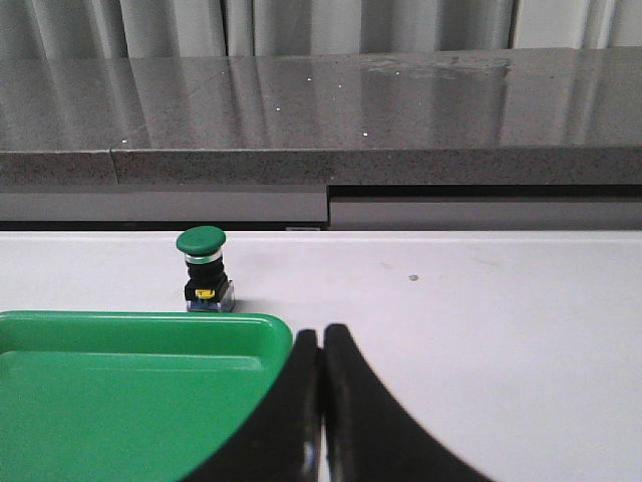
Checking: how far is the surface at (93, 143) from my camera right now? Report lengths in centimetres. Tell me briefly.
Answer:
The surface at (93, 143) lies at roughly 54.1 cm from the camera.
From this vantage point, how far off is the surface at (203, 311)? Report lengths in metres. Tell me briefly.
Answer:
The surface at (203, 311) is at a depth of 0.398 m.
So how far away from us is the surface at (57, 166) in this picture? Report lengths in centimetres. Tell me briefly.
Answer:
The surface at (57, 166) lies at roughly 52.9 cm from the camera.
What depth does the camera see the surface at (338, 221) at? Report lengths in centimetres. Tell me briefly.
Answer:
The camera sees the surface at (338, 221) at a depth of 55.0 cm.
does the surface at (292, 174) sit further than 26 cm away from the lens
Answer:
yes
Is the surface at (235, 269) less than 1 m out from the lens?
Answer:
yes
